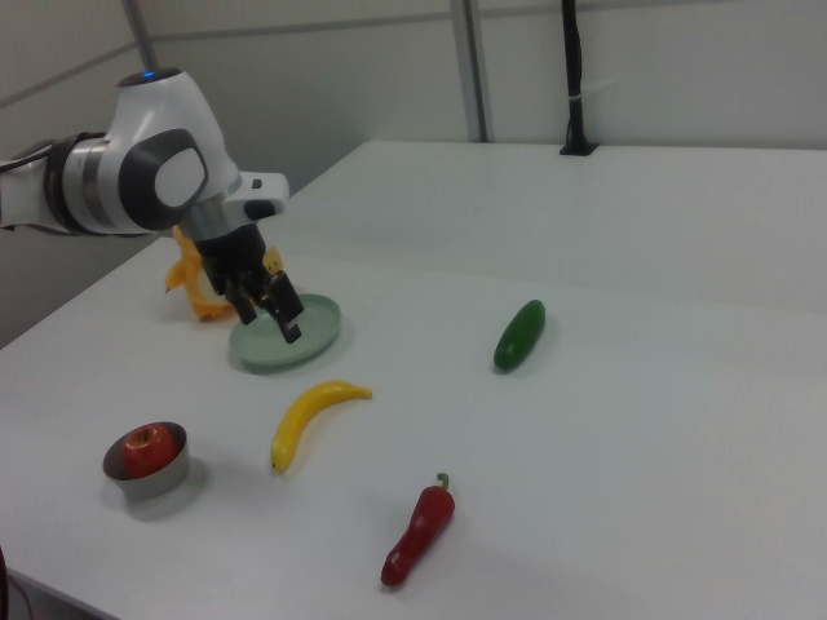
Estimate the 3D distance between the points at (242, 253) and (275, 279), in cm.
4.8
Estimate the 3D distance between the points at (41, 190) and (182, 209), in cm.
13.7
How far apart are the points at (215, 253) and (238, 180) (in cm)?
8.8
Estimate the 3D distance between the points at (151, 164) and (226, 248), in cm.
16.4
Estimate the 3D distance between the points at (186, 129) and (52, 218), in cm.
16.1
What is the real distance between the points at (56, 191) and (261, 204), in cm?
20.6
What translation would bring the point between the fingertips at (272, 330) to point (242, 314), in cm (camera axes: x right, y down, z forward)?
-4.1, -2.0, 1.4
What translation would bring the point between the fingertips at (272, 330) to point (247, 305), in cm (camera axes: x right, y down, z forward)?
-3.5, -3.2, 1.7
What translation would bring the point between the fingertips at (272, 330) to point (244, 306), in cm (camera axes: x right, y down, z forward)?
-3.8, -3.0, 1.4
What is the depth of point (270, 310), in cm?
93.9
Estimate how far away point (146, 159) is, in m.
0.743
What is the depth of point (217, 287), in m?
1.004
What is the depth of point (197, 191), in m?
0.791
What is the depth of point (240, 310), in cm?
101.8
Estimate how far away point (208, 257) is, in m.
0.899
